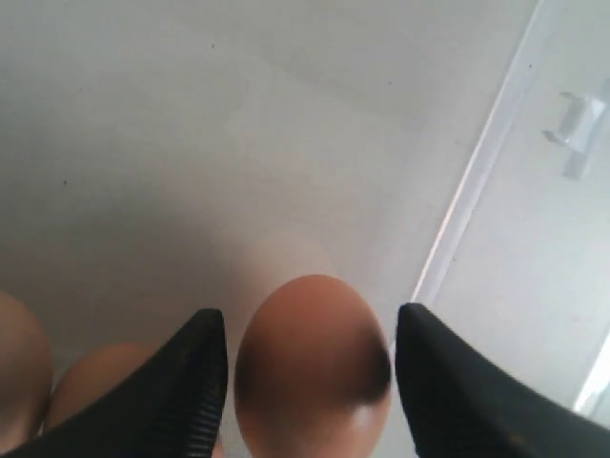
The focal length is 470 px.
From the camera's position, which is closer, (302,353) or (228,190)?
(302,353)

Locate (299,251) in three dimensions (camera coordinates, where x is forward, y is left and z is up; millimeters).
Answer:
(153, 1, -13)

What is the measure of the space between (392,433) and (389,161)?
0.105 metres

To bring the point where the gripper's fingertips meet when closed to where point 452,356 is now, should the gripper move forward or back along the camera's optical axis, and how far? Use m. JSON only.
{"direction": "back", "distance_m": 0.031}

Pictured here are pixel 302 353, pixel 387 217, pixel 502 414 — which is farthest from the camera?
pixel 387 217

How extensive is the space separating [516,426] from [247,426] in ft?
0.218

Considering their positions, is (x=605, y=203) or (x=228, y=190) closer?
(x=228, y=190)

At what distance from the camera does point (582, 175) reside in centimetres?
17.8

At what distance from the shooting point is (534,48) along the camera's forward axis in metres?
0.160

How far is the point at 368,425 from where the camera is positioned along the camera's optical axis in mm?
109

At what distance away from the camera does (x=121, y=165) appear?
13.3 cm

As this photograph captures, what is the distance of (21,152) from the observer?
0.414ft

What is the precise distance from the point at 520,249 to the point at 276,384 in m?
0.115

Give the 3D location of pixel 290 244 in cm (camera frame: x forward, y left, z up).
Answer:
(15.2, 0.4, -1.1)

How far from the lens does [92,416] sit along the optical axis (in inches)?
2.87

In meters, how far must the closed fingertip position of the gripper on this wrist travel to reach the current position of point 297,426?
0.021

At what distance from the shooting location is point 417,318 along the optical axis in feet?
0.349

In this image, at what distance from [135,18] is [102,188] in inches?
1.84

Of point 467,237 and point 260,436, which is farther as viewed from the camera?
point 467,237

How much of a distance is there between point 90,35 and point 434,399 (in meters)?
0.120

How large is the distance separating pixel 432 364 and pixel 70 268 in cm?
10.3

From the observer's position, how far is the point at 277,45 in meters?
0.137

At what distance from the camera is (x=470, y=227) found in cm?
17.0

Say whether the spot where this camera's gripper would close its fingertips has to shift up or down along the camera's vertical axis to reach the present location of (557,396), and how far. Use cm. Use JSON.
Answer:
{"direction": "down", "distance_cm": 4.5}

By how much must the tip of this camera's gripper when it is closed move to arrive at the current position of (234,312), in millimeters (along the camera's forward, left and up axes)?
(32, 24, 1)

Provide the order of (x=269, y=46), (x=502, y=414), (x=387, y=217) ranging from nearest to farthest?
(x=502, y=414) < (x=269, y=46) < (x=387, y=217)

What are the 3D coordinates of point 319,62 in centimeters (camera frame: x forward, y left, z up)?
(14.1, -0.5, 4.4)
